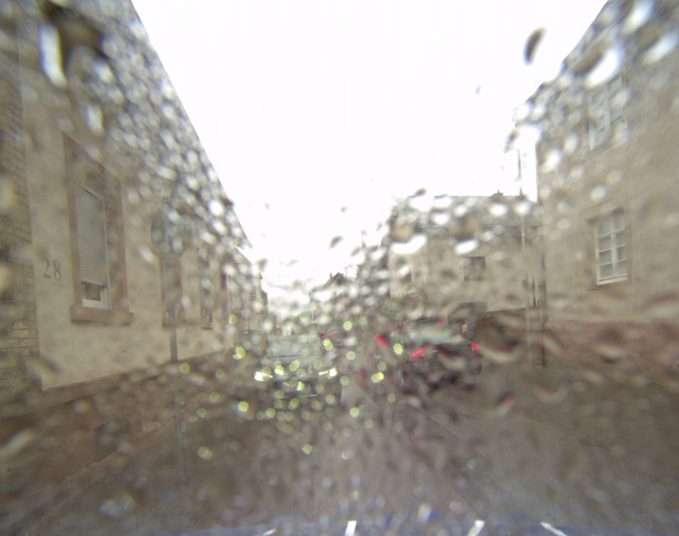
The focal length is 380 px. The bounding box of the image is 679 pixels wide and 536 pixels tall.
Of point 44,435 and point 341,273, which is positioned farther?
point 341,273

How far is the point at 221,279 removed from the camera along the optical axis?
44.7 feet

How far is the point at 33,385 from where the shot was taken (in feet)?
11.4

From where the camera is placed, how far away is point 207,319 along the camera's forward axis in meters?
10.2

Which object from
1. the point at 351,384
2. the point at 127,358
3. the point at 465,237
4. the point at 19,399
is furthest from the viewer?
the point at 465,237

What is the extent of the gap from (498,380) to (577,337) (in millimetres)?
2072

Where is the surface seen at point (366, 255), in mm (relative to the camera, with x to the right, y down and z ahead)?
(2151, -826, 28836)

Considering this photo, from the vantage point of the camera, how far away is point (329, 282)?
76374 millimetres

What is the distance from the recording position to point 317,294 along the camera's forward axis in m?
72.7

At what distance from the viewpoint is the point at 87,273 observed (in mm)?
5000

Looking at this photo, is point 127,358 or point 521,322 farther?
point 521,322

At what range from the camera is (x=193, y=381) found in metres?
8.36

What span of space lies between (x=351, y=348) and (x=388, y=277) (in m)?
7.31

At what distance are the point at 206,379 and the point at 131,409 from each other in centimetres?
434

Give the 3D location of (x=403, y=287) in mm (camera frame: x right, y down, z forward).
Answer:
(4355, 1384, 25434)

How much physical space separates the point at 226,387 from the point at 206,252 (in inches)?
158

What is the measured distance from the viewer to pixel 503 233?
21607 mm

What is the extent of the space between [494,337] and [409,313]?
10.8 metres

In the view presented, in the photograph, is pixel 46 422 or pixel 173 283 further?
pixel 173 283

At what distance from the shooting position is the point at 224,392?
1032 cm

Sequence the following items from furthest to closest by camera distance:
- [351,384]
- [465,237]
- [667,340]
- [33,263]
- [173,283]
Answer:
[465,237] > [351,384] > [173,283] > [667,340] > [33,263]

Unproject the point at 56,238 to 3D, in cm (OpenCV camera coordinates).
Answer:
(-297, -27, 420)

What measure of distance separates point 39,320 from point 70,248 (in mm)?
1083
